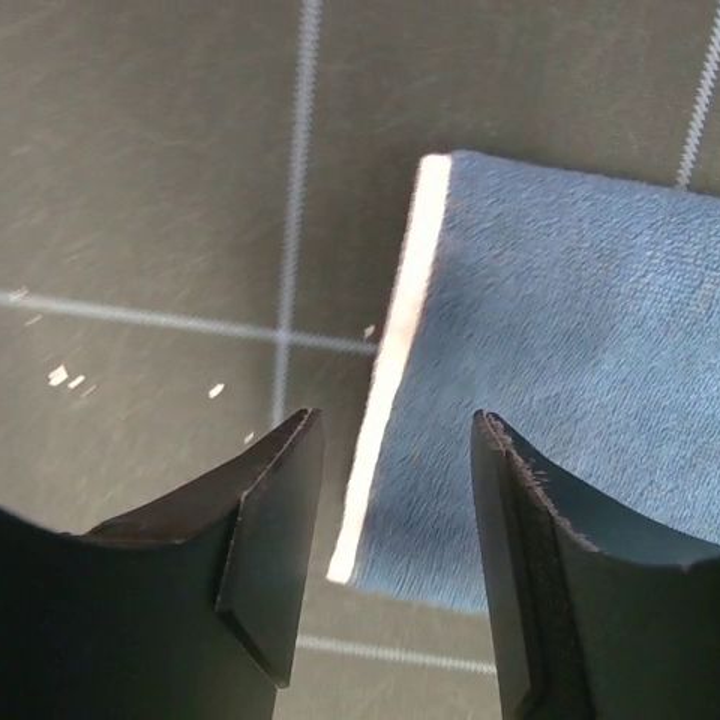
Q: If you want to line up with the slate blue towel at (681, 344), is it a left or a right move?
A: Easy: right.
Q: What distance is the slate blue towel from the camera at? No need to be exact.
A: It's 147 millimeters away.
